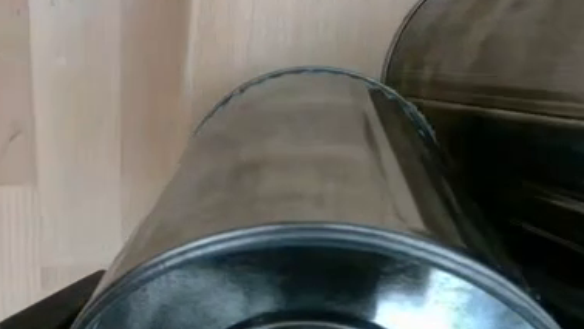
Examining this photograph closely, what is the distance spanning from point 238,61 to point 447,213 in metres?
0.09

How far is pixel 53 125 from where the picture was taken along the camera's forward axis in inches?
10.75

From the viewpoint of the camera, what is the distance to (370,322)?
73 millimetres

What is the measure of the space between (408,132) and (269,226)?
0.07 m

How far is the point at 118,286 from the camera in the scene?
0.221 ft

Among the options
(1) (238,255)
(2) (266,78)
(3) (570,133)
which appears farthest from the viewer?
(2) (266,78)

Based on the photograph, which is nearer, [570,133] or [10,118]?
[570,133]

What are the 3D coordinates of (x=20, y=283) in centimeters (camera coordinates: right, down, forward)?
(-16.3, 7.1, 28.3)

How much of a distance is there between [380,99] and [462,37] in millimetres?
28

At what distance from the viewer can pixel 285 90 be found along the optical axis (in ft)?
0.47

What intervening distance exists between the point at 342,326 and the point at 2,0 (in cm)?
26.4

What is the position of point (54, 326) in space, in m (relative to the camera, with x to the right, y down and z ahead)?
(-0.036, 0.025, 0.072)

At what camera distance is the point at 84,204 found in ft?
0.94

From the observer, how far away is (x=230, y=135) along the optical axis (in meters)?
0.11

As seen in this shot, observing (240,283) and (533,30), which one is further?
(533,30)

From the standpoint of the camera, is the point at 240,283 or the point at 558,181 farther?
the point at 558,181

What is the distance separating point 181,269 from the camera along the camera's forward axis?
0.224 ft

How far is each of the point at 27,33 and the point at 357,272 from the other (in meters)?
0.26

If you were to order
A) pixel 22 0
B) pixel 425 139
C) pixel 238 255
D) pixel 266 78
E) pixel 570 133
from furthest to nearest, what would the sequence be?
pixel 22 0
pixel 266 78
pixel 425 139
pixel 570 133
pixel 238 255

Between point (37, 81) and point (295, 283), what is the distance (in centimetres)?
24.9

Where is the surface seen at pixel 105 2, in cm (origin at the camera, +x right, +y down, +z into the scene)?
(-10.2, -8.8, 27.0)

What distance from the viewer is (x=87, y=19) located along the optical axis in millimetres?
269

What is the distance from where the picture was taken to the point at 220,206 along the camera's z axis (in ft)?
0.25
